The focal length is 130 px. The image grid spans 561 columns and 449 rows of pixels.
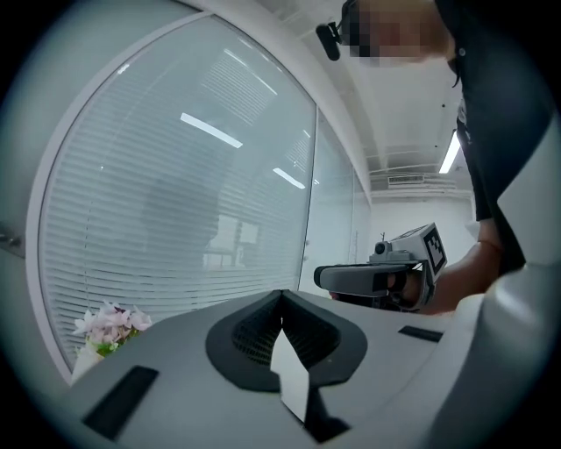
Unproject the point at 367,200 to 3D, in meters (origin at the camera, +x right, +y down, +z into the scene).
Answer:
(1.964, -0.586, 2.658)

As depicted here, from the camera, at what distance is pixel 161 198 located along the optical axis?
0.291 m

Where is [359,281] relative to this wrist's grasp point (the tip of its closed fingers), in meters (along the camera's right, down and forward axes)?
(0.073, 0.003, 0.009)

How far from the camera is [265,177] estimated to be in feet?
1.852

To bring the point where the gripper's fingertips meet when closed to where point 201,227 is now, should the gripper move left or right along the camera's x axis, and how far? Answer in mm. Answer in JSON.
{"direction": "left", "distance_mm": 261}

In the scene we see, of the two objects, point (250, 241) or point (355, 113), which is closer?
point (250, 241)

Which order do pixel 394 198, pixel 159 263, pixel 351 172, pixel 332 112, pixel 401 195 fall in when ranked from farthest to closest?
pixel 394 198, pixel 401 195, pixel 351 172, pixel 332 112, pixel 159 263

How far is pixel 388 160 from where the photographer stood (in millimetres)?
2347

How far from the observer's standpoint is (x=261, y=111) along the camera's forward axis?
52.1cm

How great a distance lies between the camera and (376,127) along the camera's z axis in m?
1.693

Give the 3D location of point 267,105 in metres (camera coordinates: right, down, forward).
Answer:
(-0.067, -0.623, 0.542)

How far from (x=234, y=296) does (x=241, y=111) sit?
76.8 centimetres

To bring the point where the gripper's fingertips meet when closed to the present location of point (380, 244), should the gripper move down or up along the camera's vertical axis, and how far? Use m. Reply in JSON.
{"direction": "up", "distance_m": 0.025}

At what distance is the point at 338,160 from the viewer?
1238 mm

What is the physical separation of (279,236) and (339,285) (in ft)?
1.694

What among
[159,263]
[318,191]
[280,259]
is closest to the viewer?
[159,263]

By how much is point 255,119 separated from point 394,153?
125.73 inches

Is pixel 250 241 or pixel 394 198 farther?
pixel 394 198

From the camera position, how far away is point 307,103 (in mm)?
821

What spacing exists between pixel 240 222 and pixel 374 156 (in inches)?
134.28

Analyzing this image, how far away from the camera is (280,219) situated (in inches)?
25.40

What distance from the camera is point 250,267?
1.729 feet

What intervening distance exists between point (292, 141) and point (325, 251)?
805 mm

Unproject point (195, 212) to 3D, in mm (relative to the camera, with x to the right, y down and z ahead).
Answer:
(-265, -42, 367)

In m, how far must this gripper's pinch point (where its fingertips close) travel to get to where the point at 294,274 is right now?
0.665

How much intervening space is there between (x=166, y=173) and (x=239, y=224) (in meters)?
0.298
